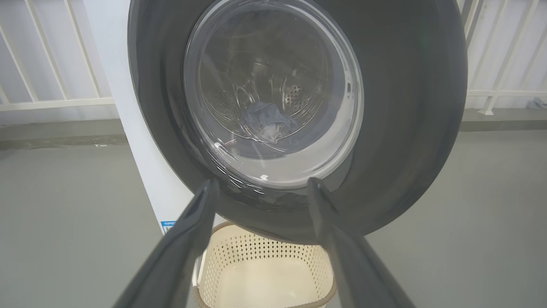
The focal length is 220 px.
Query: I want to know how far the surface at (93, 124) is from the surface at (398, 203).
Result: 139.7 centimetres
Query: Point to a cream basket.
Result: (264, 277)
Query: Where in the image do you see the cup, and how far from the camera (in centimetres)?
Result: I don't see the cup anywhere in the frame.
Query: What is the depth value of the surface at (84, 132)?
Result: 104.1 centimetres
